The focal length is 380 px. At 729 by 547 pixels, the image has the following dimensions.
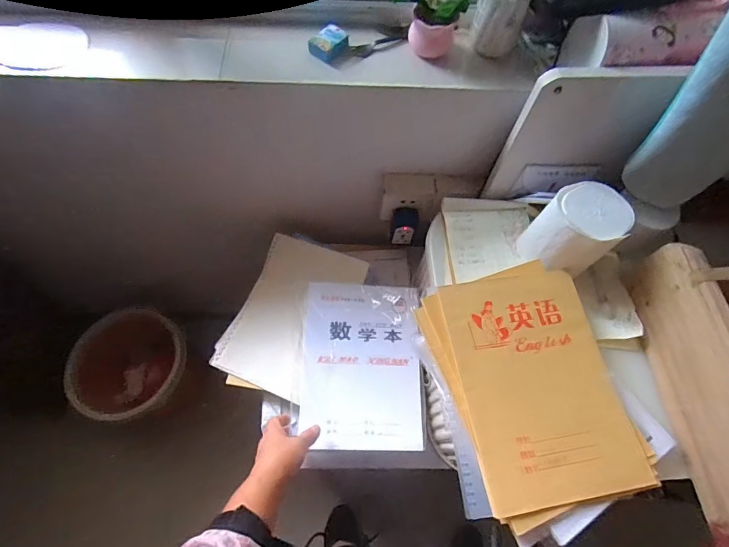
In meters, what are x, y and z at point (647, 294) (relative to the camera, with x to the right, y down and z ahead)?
(0.373, 0.027, 0.506)

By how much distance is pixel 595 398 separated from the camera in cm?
45.5

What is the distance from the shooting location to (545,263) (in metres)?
0.52

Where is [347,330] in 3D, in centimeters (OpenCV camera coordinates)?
(-2.8, 9.4, 62.5)

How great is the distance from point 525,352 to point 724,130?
13.11 inches

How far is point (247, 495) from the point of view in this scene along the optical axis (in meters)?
0.39

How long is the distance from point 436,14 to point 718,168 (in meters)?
0.39

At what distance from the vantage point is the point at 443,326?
471 millimetres

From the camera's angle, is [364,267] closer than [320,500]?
Yes

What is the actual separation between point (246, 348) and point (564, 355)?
0.47 metres

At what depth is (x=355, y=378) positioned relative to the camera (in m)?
0.60

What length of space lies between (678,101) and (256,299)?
2.062ft

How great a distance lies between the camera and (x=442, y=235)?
1.877ft

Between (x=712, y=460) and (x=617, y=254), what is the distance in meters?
0.27

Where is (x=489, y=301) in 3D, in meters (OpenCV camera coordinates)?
(0.159, 0.036, 0.489)

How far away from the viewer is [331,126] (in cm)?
67.4

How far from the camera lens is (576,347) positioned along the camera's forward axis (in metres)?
0.48

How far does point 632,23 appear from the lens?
401 mm

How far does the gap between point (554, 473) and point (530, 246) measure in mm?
289

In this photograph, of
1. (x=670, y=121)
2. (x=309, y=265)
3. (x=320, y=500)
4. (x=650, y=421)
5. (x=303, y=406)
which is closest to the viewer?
(x=670, y=121)

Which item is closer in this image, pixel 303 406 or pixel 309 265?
pixel 303 406

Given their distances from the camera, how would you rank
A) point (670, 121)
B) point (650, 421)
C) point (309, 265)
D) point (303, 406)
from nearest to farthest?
point (670, 121) < point (650, 421) < point (303, 406) < point (309, 265)
